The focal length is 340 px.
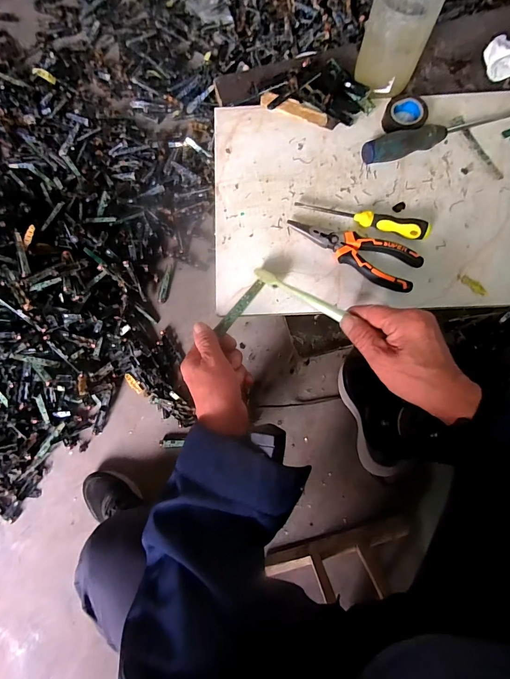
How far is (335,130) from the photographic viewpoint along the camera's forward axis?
454 mm

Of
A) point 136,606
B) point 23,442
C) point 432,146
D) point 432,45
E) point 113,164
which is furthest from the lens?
point 113,164

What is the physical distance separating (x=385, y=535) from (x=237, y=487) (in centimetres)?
56.4

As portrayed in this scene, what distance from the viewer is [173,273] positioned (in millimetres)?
879

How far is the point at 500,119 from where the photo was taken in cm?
45.9

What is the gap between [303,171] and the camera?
444 mm

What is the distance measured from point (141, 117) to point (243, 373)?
3.051 ft

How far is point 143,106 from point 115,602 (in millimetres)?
1120

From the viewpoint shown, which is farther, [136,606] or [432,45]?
[432,45]

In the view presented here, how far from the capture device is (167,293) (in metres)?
0.868

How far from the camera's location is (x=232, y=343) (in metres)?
0.382

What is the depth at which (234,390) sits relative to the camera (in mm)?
336

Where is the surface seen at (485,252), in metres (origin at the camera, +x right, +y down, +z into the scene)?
(0.272, -0.103, 0.420)

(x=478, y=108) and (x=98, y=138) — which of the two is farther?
(x=98, y=138)

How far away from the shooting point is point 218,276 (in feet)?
1.334

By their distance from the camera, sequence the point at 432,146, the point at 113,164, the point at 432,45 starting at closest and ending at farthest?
1. the point at 432,146
2. the point at 432,45
3. the point at 113,164

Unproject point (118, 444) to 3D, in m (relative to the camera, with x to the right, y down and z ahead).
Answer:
(-0.313, 0.241, 0.776)

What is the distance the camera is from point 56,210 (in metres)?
0.823

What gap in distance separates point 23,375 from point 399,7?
87.0cm

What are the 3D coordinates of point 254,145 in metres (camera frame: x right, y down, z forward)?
(-0.002, -0.251, 0.450)

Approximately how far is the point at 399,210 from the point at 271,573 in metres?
0.701

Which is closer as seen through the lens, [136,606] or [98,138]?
[136,606]

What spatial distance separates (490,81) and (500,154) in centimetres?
12.6
